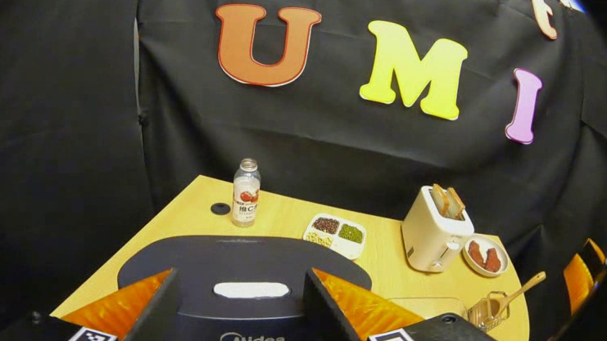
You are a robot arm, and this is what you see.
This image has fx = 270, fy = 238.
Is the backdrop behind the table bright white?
No, it is black.
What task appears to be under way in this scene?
The gripper appears to be handling items in a food preparation setup on a table.
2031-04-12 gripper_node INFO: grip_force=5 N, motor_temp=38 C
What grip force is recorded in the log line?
The recorded grip force is 5 N.
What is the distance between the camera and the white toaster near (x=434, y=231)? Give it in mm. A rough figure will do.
505 millimetres.
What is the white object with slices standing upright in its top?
It is a toaster holding slices of bread.
